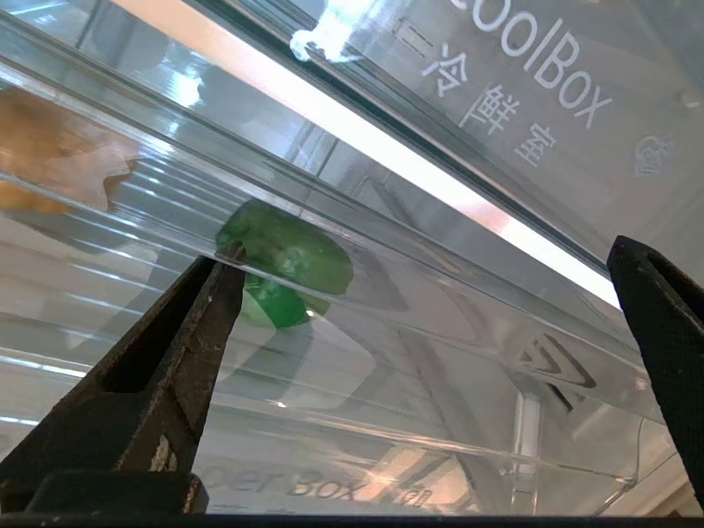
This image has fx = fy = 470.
### I want to know how far point (x=672, y=335) is from the camera. Report lengths in centimeters. Number only.
8.8

### What's the distance to point (x=636, y=489) from the camera position? Report lengths in centimeters. Number only.
27.0

### At what distance from the camera does point (x=176, y=408) appear? Report lengths in centimeters. Number only.
8.1

### Find the distance between point (x=185, y=453) and the camera. Report lengths in centimeters. Number only.
8.5

### Depth of point (x=135, y=358) from the viewer? Report lengths in centimeters. Number only.
8.4

### What's the depth to point (x=685, y=406)? Report lengths in centimeters. Number only.
8.4

